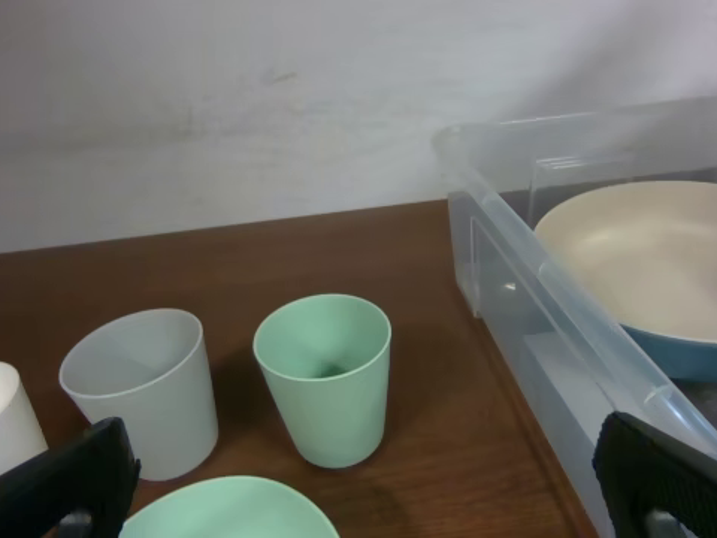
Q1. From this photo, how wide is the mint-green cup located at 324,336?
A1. It measures about 0.065 m.

